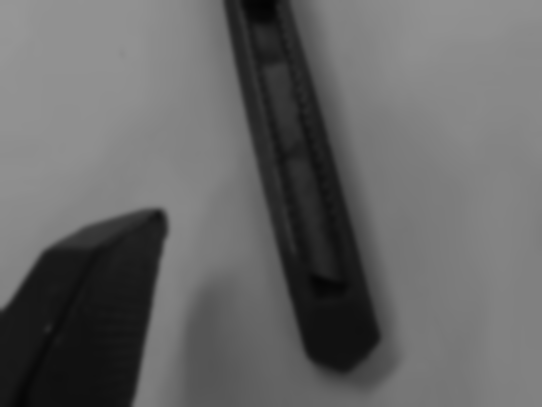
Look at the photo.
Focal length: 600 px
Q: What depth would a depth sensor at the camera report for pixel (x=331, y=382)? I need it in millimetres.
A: It's about 112 mm away.
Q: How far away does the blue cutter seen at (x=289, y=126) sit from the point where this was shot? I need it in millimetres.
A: Around 124 mm.
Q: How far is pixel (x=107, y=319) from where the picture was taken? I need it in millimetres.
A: The camera is 79 mm from pixel (x=107, y=319).
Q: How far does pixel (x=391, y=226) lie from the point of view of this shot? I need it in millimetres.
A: Close to 123 mm.
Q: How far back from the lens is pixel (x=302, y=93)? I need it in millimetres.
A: Its depth is about 128 mm.
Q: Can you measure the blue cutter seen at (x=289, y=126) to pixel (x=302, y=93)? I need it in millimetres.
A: approx 9 mm
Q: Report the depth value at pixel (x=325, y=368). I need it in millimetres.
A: 113 mm from the camera.
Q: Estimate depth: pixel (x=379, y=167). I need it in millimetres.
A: Somewhere near 128 mm.
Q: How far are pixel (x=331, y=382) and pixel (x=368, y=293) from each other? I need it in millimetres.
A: Roughly 18 mm.
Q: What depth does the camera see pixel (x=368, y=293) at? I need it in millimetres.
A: 111 mm.
